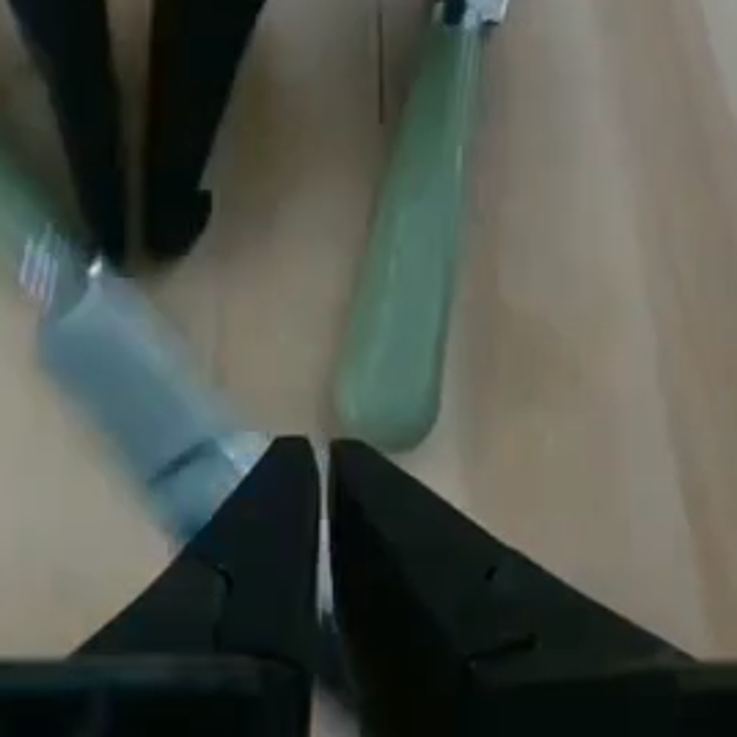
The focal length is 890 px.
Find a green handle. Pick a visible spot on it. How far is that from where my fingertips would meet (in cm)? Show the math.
Where the fingertips would meet: at (324, 475), depth ≈ 11.0 cm
Green handle: at (394, 339), depth ≈ 16.3 cm
Forward = object depth - fingertip depth = 16.3 - 11.0 = 5.3 cm
Right of the fingertips ≈ 1.8 cm
Down from the fingertips ≈ -1.5 cm
Straight-line distance = √(forward² + right² + down²) = √(5.3² + 1.8² + (-1.5)²) = 5.8 cm
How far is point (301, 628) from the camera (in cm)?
6.2
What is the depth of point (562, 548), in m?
0.16
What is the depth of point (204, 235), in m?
0.17
